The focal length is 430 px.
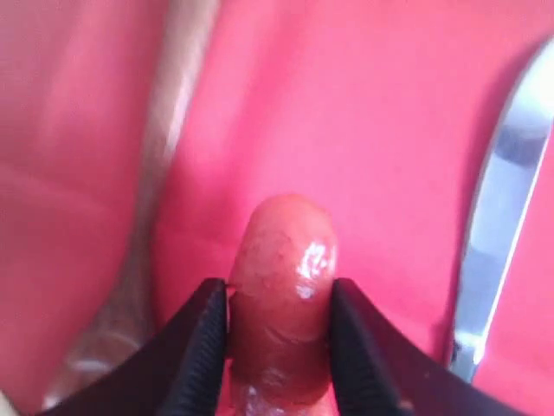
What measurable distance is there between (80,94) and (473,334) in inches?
6.32

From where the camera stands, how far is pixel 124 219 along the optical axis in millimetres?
154

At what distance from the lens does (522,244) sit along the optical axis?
5.81 inches

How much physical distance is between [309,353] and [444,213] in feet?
0.29

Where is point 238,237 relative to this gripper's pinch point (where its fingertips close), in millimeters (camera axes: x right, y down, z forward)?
(-15, -17, 33)

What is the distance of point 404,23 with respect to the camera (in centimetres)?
14.3

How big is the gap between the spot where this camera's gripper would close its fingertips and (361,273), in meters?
0.04

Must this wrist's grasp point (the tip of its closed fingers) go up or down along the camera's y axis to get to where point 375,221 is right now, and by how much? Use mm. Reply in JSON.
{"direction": "up", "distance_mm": 23}

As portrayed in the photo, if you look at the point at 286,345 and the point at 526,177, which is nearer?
the point at 286,345

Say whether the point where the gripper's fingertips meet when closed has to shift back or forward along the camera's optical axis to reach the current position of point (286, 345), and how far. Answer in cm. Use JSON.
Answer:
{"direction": "back", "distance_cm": 2.8}

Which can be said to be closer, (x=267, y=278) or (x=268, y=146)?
(x=267, y=278)

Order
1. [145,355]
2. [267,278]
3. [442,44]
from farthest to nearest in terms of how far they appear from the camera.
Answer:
[442,44] → [267,278] → [145,355]

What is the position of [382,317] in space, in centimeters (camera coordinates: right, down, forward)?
(2.2, 2.6, 8.9)

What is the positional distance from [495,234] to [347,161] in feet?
0.18

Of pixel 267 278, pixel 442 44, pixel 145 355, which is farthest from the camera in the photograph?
pixel 442 44

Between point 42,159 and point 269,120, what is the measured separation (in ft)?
0.27

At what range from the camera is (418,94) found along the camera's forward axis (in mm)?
146

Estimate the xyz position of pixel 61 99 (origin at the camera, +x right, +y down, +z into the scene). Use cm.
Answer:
(-7.5, -3.2, 15.1)

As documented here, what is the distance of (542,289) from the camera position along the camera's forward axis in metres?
0.15

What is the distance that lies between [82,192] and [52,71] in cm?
4.3

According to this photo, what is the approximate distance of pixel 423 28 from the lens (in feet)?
0.47

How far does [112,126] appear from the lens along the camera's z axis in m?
0.15

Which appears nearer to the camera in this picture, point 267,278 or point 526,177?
point 267,278

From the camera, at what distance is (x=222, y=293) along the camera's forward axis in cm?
10.7

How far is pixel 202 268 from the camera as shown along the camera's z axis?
15.5 centimetres

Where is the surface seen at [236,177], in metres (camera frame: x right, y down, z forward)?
(-0.014, -0.005, 0.151)

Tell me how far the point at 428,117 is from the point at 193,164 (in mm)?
83
